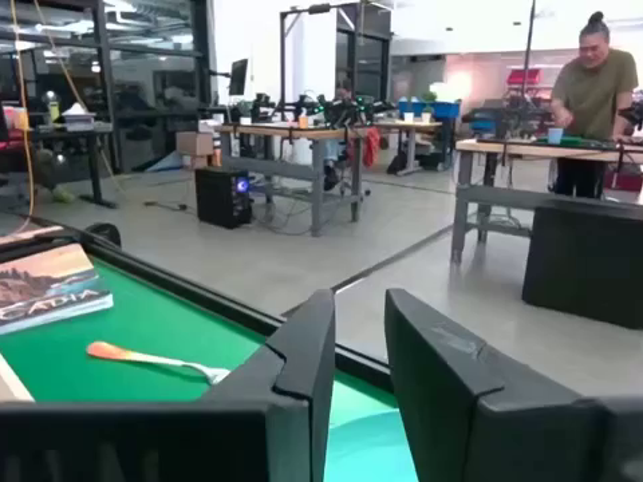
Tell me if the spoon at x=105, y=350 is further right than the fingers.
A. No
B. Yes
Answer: A. No
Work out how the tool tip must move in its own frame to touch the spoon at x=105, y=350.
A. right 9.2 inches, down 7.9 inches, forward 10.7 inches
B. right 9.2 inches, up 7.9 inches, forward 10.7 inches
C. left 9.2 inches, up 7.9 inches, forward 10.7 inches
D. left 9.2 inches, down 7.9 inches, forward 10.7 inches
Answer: D. left 9.2 inches, down 7.9 inches, forward 10.7 inches
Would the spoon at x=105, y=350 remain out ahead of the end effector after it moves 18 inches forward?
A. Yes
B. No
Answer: B. No
